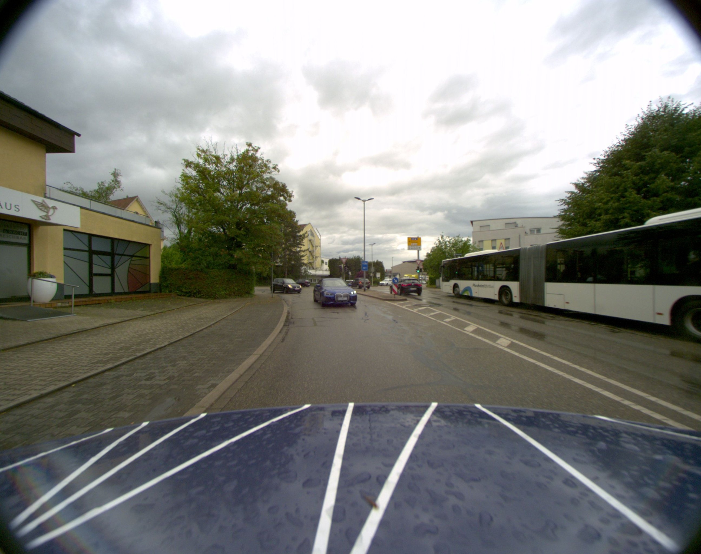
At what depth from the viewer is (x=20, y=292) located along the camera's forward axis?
29.0 feet

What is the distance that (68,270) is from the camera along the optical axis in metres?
10.4

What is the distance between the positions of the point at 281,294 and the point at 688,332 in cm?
2206

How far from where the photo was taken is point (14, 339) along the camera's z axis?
5850 mm

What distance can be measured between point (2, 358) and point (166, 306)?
7.25 metres

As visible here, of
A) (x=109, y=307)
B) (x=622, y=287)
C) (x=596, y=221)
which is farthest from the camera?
(x=596, y=221)

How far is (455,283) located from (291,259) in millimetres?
38737

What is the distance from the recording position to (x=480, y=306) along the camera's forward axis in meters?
12.7

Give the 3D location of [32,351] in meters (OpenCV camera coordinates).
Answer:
(-6.84, 1.54, 5.27)

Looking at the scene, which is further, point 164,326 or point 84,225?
point 84,225

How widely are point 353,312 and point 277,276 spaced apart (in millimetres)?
42564

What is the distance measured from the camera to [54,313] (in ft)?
28.6

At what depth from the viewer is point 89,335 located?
666 centimetres

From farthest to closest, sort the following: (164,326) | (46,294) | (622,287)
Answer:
(46,294)
(164,326)
(622,287)

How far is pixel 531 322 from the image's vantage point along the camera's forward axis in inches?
405

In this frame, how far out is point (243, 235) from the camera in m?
15.3

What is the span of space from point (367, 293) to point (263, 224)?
1028 cm

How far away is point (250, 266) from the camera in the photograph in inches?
682

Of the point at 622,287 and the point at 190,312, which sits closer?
the point at 622,287

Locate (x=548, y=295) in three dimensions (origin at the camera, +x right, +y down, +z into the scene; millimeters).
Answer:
(7521, 607, 9397)

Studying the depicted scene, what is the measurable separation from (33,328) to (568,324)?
52.2 ft

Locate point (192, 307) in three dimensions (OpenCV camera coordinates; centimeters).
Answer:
(-795, 136, 1228)

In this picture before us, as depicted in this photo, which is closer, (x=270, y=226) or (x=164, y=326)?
(x=164, y=326)
